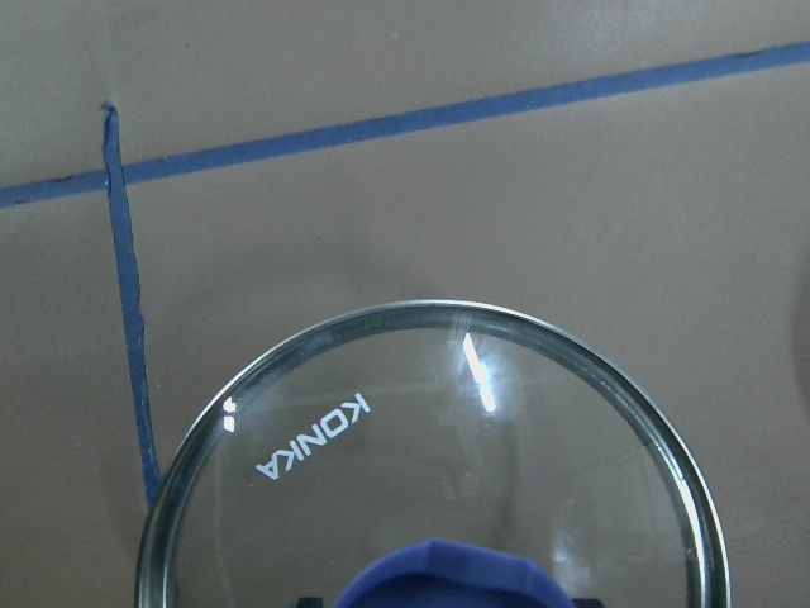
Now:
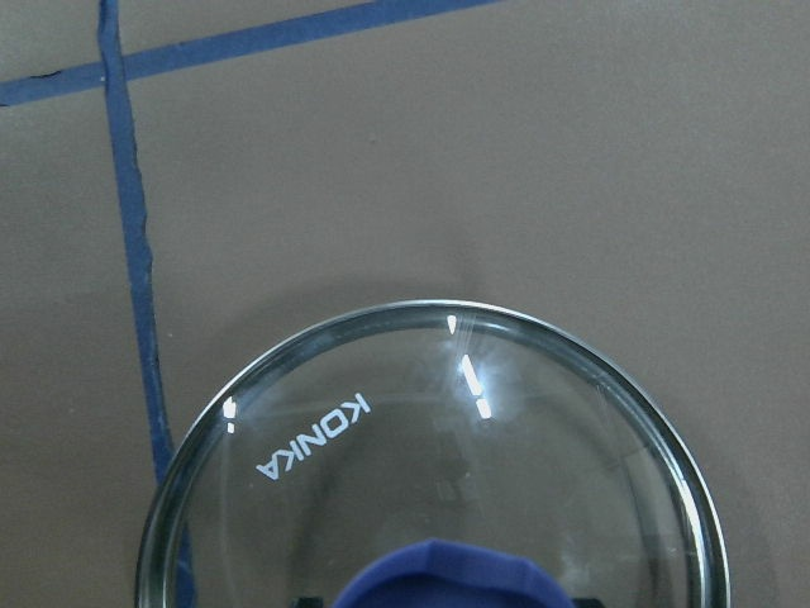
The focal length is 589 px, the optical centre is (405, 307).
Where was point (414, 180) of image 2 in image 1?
[350, 266]
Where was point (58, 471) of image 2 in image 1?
[65, 495]
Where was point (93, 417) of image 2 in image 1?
[94, 451]
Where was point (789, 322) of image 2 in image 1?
[628, 375]
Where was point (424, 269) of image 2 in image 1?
hidden
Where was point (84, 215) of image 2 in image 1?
[89, 291]
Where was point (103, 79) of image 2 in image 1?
[106, 183]
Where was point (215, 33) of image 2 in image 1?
[197, 150]
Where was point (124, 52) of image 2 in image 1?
[124, 163]
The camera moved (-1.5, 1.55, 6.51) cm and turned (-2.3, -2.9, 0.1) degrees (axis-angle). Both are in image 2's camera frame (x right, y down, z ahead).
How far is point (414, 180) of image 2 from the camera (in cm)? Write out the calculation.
Same point in image 1: (350, 266)
Lens distortion: small
Without the rotation = (350, 266) rotated by (2.3, 2.9, -0.1) degrees = (380, 242)
Disparity in y = 242 - 180 = 62 px
Pixels from centre = 242 - 307 = -65 px
Depth = (focal length * move down - pixels from centre * move ahead) / disparity = (589 * 1.55 - (-65) * 6.51) / 62 = (912.95 - (-423.15)) / 62 = 1336.1 / 62 = 21.5 cm
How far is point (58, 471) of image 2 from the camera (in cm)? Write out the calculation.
Same point in image 1: (65, 495)
Lens distortion: small
Without the rotation = (65, 495) rotated by (2.3, 2.9, -0.1) degrees = (108, 465)
Disparity in x = 108 - 58 = 50 px
Pixels from centre = 108 - 405 = -297 px
Depth = (focal length * move right - pixels from centre * move ahead) / disparity = (589 * (-1.5) - (-297) * 6.51) / 50 = (-883.5 - (-1933.47)) / 50 = 1049.97 / 50 = 21.0 cm
